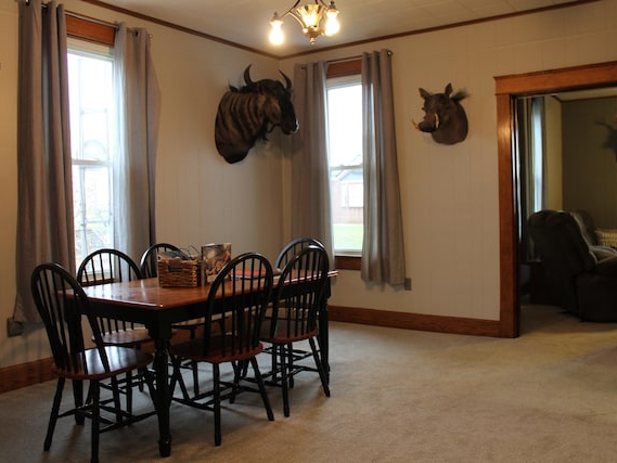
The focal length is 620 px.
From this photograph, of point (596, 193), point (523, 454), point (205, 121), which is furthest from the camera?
point (596, 193)

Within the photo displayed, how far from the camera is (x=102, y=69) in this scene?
180 inches

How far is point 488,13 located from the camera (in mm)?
4977

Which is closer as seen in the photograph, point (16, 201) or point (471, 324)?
point (16, 201)

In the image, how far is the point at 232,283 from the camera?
317cm

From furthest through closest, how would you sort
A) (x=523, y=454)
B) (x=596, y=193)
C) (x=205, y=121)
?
(x=596, y=193), (x=205, y=121), (x=523, y=454)

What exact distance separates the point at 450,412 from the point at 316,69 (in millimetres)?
3649

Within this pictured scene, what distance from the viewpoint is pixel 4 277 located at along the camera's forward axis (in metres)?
3.93

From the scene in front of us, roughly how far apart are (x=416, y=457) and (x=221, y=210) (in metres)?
3.26

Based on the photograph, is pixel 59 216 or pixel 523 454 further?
pixel 59 216

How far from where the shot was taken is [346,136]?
5976 millimetres

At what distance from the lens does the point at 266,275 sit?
3194 millimetres

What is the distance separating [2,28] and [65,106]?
0.58 meters

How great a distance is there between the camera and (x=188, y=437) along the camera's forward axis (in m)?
3.13

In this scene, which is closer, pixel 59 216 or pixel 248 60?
pixel 59 216

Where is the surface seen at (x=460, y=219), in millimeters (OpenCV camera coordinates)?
(1302, -102, 5321)

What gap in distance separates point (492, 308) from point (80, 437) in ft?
11.2

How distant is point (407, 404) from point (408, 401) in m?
0.06

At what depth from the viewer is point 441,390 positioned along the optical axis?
149 inches

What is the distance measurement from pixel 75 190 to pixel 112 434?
1.91 metres

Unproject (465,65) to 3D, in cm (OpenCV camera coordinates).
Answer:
(133, -140, 523)

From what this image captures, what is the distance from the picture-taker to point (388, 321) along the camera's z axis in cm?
571

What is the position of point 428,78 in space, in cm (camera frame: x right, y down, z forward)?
(105, -133, 541)
